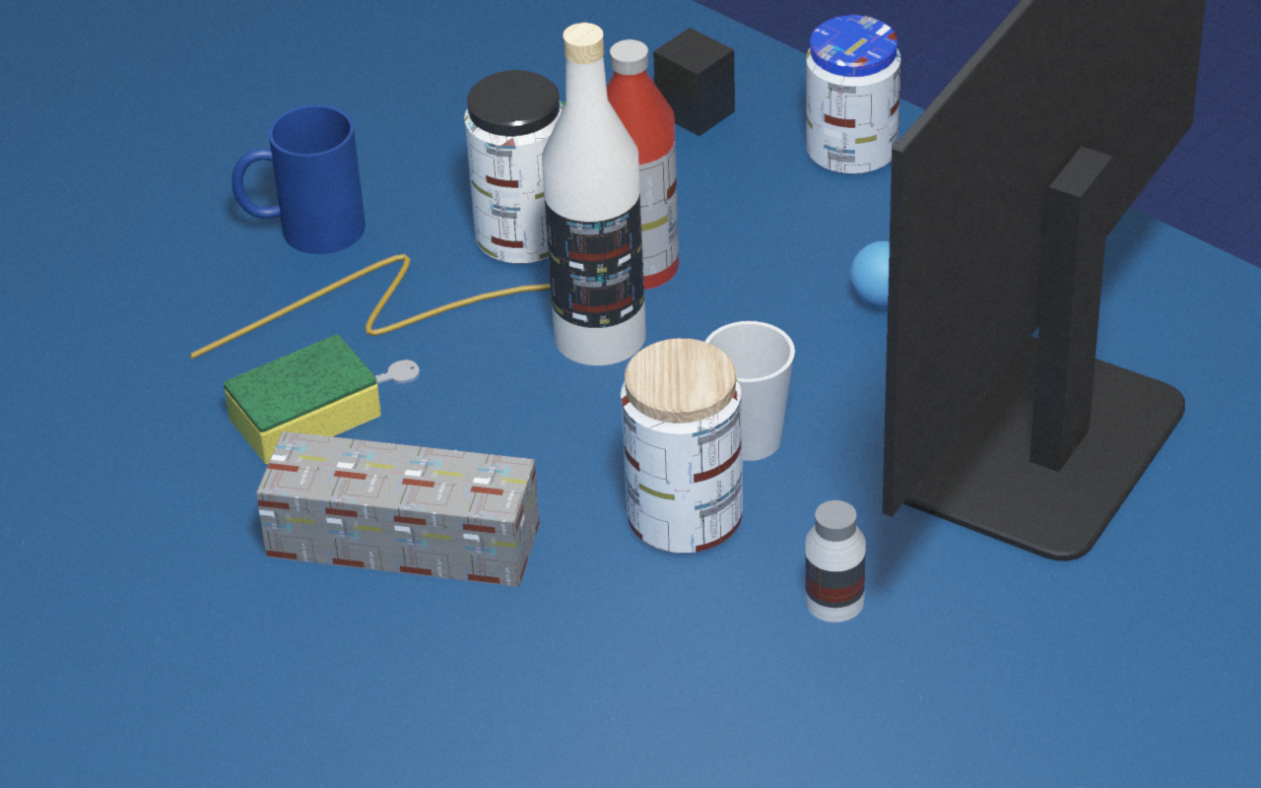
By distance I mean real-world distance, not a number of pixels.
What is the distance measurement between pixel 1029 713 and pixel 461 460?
467 millimetres

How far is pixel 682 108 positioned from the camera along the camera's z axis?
8.909 feet

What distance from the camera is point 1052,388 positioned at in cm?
231.6

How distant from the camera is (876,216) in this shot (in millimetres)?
2627

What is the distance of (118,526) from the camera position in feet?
7.79

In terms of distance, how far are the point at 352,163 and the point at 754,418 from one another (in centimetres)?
44.6

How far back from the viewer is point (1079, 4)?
83.81 inches

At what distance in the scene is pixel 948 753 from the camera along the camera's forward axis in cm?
217.1

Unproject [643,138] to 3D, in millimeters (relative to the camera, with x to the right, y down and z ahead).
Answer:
(11, -206, 2462)

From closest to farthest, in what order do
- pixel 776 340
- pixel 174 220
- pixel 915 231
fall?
pixel 915 231 < pixel 776 340 < pixel 174 220

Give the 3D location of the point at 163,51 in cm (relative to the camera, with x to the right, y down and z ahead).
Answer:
(-43.5, -31.9, 284.7)

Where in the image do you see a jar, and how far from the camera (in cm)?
(683, 445), 224.8 cm

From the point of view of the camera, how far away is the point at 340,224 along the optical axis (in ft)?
8.53

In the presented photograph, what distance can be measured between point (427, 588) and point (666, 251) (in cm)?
40.1

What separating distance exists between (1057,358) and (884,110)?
0.41 metres

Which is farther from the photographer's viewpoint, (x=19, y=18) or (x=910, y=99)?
(x=910, y=99)

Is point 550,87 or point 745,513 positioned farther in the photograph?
point 550,87

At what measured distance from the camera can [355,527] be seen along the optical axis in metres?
2.30

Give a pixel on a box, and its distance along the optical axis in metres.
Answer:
[399, 508], 2.278 metres
